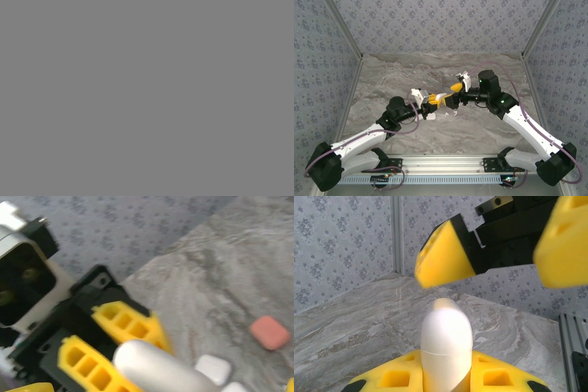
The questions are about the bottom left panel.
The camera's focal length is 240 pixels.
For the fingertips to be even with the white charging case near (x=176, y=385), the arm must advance 11 millimetres.
